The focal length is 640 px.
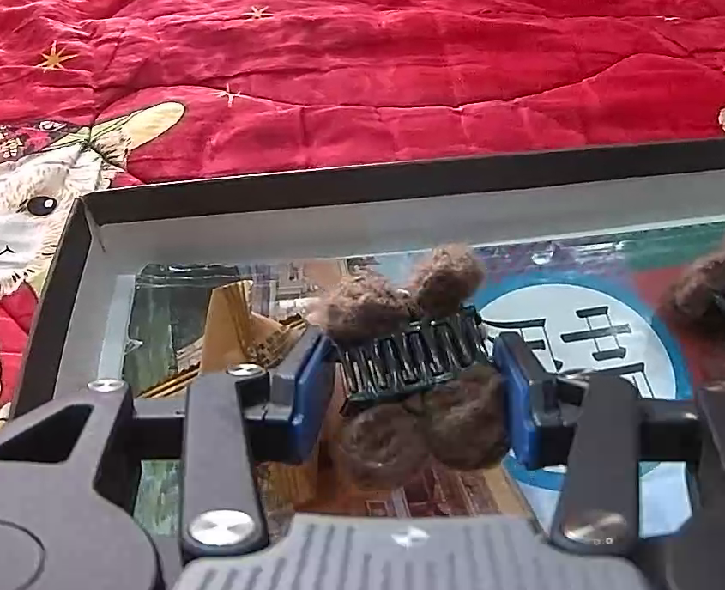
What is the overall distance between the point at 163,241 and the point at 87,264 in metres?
0.029

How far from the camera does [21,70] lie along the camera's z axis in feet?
1.100

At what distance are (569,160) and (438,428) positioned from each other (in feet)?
0.436

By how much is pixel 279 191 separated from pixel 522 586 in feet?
0.582

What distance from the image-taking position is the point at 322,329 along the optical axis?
0.143m

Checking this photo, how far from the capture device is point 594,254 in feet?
0.739

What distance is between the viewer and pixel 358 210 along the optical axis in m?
0.221

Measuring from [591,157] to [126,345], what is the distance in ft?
0.581

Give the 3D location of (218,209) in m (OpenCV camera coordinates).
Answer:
(-0.050, -0.028, 0.216)

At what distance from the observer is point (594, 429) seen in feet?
0.283

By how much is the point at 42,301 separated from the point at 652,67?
0.338 m

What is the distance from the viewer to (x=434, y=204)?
8.77 inches

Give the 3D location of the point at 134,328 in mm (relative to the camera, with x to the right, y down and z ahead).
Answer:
(-77, 13, 207)

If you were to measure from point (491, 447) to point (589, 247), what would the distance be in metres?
0.123

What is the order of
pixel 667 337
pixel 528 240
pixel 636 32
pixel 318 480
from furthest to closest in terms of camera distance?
pixel 636 32
pixel 528 240
pixel 667 337
pixel 318 480

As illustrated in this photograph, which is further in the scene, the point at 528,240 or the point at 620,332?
the point at 528,240

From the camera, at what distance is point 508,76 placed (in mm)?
324

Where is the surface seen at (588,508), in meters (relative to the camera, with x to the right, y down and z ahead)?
(0.025, 0.025, 0.067)

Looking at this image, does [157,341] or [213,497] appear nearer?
[213,497]

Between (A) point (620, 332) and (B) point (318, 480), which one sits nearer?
(B) point (318, 480)

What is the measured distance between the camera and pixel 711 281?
18.0cm

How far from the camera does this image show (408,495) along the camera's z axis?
171 millimetres

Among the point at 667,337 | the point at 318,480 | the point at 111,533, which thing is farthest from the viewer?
the point at 667,337
